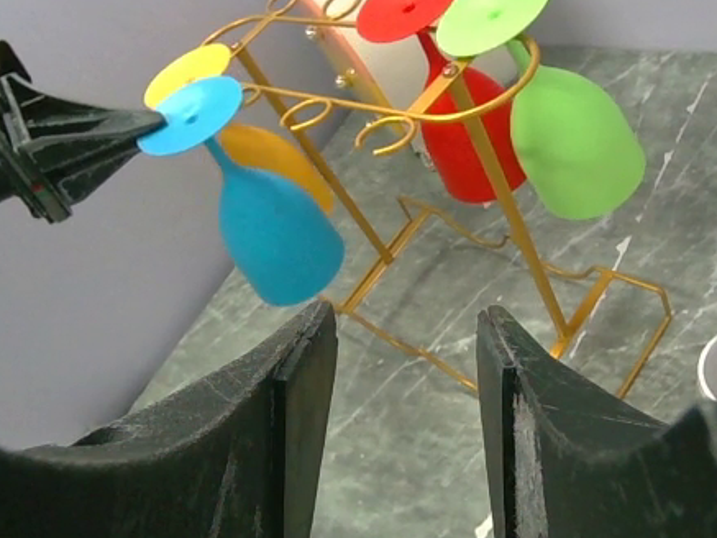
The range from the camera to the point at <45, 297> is 31.5 inches.
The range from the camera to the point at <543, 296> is 19.8 inches.
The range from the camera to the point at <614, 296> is 23.5 inches.
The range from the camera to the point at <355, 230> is 32.8 inches.
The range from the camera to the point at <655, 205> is 24.7 inches.
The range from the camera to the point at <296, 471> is 4.3 inches.
